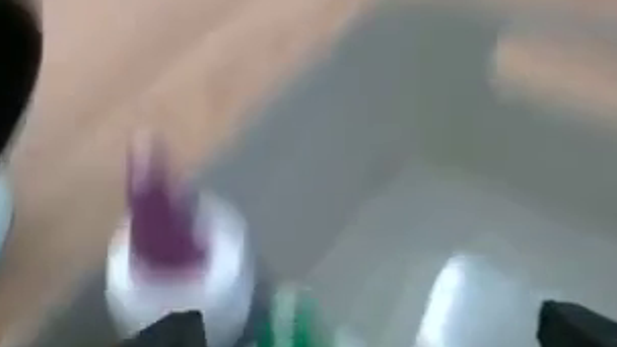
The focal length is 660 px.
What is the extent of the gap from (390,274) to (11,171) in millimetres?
187

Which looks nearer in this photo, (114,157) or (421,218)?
(421,218)

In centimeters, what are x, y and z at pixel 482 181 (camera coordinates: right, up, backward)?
(7.1, -0.4, -26.8)

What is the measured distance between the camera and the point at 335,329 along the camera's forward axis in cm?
22.7

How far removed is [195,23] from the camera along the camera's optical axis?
0.392 metres

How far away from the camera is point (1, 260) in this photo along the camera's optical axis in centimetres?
26.8

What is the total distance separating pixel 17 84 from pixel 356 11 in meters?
0.208

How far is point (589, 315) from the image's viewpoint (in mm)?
99

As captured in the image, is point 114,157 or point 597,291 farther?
point 114,157

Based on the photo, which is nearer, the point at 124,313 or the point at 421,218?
the point at 124,313

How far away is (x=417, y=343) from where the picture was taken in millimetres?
221

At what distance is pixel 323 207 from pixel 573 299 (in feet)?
0.309

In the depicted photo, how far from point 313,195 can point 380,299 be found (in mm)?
44

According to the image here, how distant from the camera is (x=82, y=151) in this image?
0.315 meters

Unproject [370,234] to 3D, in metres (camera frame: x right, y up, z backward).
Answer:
(0.024, -0.024, -0.258)

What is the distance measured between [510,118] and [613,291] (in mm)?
71

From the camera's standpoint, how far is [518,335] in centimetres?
22.0

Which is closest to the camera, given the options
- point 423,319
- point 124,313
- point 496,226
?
point 124,313

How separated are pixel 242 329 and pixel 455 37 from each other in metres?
0.152

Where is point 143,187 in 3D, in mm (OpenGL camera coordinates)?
(-28, -3, -113)

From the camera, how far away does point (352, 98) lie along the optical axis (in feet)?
0.780

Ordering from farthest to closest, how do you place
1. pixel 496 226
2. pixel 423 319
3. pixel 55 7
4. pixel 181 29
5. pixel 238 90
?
pixel 55 7
pixel 181 29
pixel 238 90
pixel 496 226
pixel 423 319

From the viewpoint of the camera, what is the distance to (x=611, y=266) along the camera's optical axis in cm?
23.6
